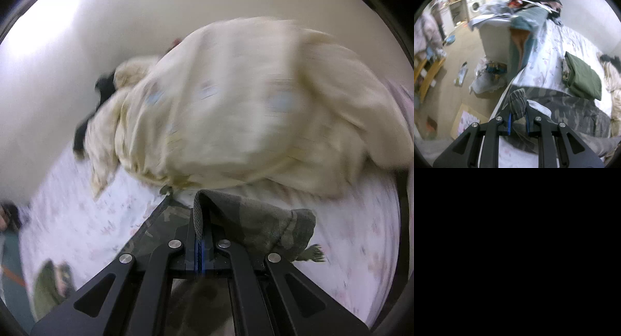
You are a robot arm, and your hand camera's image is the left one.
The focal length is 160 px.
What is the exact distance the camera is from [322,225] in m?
0.227

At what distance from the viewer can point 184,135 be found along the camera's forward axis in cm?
25.9

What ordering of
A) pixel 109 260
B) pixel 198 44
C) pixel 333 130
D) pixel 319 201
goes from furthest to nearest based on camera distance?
pixel 109 260, pixel 319 201, pixel 198 44, pixel 333 130

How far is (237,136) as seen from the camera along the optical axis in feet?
0.719

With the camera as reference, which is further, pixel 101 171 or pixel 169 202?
pixel 101 171

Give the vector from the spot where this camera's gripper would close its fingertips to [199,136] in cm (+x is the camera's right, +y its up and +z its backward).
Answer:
(-0.4, 9.1, -11.7)

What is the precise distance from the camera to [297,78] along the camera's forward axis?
0.488ft

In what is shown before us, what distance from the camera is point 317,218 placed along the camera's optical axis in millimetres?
241

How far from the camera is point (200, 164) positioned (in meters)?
0.276

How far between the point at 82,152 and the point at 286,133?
3.157 ft

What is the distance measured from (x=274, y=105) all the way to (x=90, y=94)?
147.8 cm

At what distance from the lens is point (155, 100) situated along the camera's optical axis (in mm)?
262

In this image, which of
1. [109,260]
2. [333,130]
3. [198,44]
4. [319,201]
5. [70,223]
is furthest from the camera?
[70,223]

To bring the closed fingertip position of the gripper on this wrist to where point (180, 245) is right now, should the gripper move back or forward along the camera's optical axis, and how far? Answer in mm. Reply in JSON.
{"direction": "back", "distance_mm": 52}

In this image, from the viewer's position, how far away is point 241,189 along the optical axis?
335mm

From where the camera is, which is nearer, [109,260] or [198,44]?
[198,44]

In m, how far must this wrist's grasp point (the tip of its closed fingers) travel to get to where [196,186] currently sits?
0.243

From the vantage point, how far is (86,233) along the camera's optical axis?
0.384m

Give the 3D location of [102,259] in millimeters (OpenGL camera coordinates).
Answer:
(-260, -232, -317)

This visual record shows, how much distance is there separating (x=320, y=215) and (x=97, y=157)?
70.2cm

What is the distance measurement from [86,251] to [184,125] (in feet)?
1.487

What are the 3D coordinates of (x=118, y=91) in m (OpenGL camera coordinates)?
(-0.354, 0.346, -0.552)

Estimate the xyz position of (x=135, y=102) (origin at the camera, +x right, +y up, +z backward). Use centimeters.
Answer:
(-13.9, 14.7, -29.5)

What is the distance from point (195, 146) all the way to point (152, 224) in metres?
0.218

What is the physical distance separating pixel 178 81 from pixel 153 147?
0.149 m

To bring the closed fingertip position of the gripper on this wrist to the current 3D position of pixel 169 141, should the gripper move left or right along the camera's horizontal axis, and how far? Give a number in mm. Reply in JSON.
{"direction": "left", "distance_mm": 59}

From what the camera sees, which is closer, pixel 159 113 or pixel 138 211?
pixel 159 113
